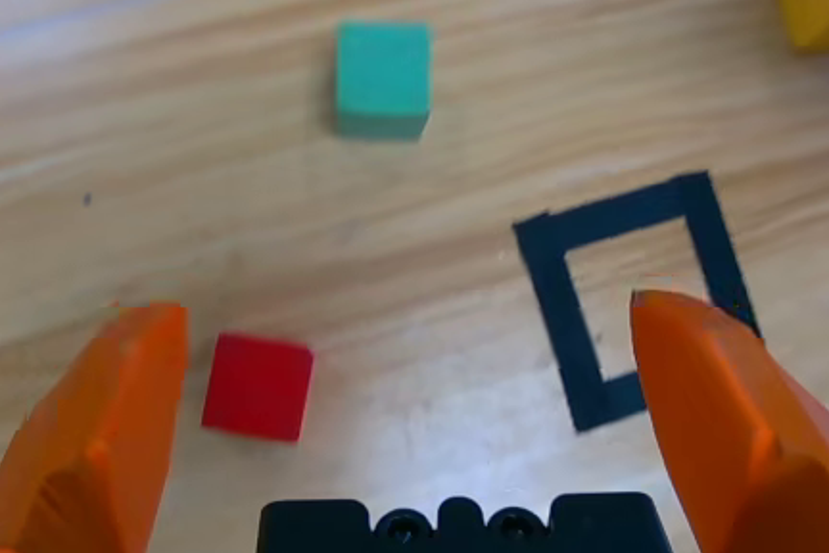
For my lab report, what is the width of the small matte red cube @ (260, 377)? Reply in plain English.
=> Around 1.6 inches across.
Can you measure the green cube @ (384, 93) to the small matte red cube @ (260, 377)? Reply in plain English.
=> About 5.1 inches, straight-line.
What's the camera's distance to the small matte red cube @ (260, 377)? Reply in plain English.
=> Roughly 12.1 inches from the viewpoint.
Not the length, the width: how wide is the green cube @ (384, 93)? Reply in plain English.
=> About 1.5 inches, judging by the image.
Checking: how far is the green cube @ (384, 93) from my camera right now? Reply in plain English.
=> The green cube @ (384, 93) sits about 12.7 inches away.
